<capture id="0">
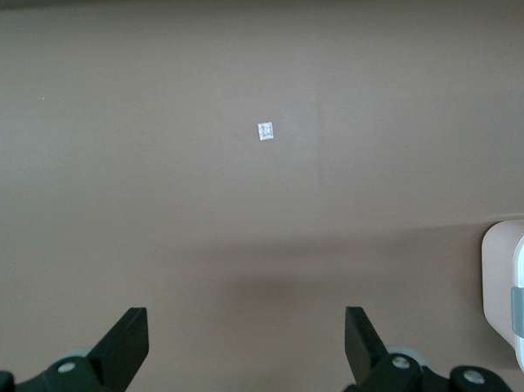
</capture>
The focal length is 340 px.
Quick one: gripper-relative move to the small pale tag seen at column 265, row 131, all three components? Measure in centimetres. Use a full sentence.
The hand-frame displacement from the fingertips to the small pale tag seen at column 265, row 131 is 0.6 centimetres to the right, 12.2 centimetres up and 41.0 centimetres forward.
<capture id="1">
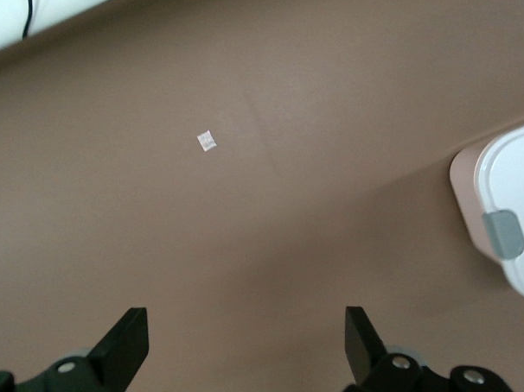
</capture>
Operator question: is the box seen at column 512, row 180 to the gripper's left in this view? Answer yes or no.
no
